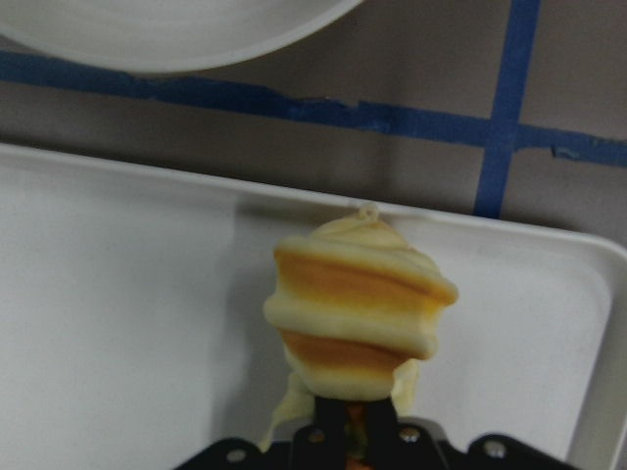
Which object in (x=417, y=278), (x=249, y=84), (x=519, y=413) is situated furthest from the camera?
(x=519, y=413)

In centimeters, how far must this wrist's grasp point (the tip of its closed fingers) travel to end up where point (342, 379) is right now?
3.4

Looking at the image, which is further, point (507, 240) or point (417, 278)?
point (507, 240)

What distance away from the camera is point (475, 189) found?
0.536ft

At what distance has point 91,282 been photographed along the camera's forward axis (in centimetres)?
16.9

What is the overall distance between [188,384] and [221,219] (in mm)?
67

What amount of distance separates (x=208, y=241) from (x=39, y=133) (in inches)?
2.75

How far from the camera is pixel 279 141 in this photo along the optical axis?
16.0 centimetres

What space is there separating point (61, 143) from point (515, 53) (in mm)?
161

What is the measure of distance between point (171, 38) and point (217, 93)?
2.2cm

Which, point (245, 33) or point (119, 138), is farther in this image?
point (119, 138)

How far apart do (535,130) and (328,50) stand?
3.04 inches

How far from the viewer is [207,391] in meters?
0.18

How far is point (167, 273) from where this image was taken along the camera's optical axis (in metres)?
0.17

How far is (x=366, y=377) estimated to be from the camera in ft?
0.43

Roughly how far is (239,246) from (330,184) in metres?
0.04

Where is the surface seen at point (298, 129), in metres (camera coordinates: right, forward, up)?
(-0.006, 0.159, 0.037)

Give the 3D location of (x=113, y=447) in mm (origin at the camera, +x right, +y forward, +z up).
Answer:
(-81, 182, -86)

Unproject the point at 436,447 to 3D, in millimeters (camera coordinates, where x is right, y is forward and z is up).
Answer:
(30, 111, -52)

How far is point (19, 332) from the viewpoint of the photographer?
173mm

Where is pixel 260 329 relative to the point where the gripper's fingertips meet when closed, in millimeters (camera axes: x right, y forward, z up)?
(-33, 12, 22)

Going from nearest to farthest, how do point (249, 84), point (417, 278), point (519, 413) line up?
point (417, 278), point (249, 84), point (519, 413)

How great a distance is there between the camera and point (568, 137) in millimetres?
160

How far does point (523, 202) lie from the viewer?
16.4cm

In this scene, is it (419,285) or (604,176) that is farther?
(604,176)

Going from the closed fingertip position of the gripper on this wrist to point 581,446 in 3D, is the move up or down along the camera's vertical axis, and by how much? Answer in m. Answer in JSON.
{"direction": "down", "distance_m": 0.026}

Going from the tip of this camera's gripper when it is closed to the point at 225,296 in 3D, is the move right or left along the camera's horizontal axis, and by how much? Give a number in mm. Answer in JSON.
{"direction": "left", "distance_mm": 45}
